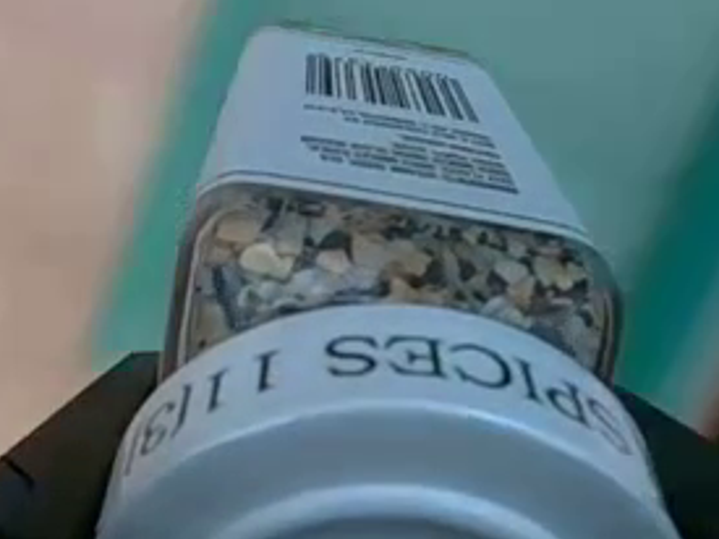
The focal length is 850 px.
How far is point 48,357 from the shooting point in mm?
332

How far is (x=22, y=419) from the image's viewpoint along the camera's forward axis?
340mm

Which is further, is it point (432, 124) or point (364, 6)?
point (364, 6)

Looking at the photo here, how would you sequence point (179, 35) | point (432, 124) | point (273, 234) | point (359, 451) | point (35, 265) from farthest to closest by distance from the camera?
point (35, 265)
point (179, 35)
point (432, 124)
point (273, 234)
point (359, 451)

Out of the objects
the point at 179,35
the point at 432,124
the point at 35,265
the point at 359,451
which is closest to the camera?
the point at 359,451

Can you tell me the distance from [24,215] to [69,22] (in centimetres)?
7.6

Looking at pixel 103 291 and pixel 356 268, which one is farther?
pixel 103 291

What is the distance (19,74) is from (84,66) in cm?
2.5

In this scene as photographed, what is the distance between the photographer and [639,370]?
34.7 centimetres

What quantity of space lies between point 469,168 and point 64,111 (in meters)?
0.248

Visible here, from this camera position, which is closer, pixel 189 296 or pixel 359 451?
pixel 359 451

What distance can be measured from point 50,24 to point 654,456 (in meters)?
0.279

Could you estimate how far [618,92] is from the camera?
31.4 cm

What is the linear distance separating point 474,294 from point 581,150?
0.828 ft

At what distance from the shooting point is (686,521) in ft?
0.224

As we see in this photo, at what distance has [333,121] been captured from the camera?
101mm

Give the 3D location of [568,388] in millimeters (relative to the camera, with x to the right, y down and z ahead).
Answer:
(16, 9, 67)

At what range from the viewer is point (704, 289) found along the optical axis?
337 millimetres

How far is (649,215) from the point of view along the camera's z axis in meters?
0.327

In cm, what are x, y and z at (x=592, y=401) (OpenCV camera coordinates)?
(1.8, 1.0, 6.9)

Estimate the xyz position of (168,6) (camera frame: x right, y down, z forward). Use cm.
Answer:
(-6.9, -9.5, 29.6)

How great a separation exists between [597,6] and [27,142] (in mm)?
214

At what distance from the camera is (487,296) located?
3.20 inches
